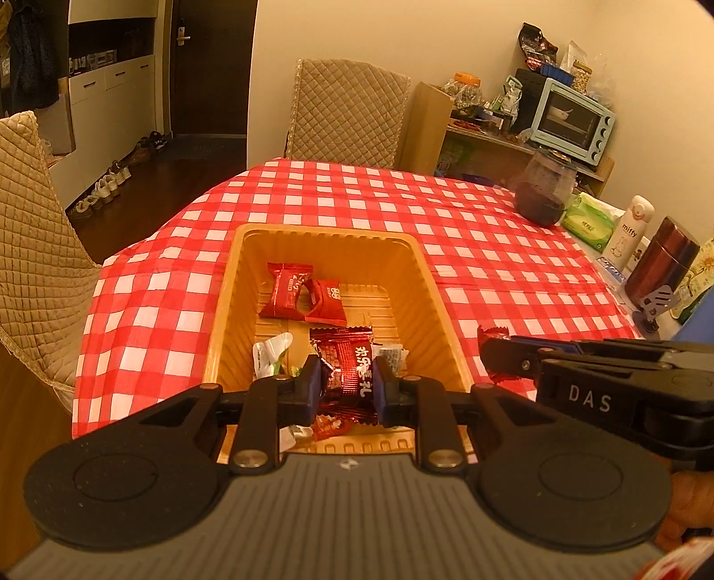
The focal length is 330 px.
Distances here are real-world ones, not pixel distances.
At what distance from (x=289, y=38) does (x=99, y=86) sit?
5.046 ft

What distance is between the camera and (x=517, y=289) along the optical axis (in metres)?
0.468

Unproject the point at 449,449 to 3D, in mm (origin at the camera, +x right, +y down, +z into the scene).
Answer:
(22, 36, 62)

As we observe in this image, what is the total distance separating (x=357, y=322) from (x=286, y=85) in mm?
1281

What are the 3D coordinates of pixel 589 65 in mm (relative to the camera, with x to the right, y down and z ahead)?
(1167, -1039, 1015)

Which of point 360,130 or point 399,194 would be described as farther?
point 360,130

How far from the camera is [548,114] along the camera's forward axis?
1082 millimetres

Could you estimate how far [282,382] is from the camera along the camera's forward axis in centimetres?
10.3

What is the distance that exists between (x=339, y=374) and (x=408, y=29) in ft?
4.885

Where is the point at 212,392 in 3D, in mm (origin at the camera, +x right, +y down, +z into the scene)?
(-40, 33, 89)

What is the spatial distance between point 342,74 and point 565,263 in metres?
0.990

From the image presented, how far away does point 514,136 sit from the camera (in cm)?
119.6

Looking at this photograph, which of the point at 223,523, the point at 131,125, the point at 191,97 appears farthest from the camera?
the point at 191,97

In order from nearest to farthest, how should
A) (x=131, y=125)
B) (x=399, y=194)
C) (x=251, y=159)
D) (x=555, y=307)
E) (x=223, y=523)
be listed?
(x=223, y=523), (x=555, y=307), (x=399, y=194), (x=251, y=159), (x=131, y=125)

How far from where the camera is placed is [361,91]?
3.618 ft

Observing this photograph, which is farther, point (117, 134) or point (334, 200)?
point (117, 134)

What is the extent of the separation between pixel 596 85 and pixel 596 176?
445 mm

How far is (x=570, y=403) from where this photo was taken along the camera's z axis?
0.102 meters

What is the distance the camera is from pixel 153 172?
2.177 m

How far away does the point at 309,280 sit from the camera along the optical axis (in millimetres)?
376

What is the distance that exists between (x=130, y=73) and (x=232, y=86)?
975 mm

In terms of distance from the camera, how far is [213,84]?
249.5 cm

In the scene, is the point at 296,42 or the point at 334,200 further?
the point at 296,42
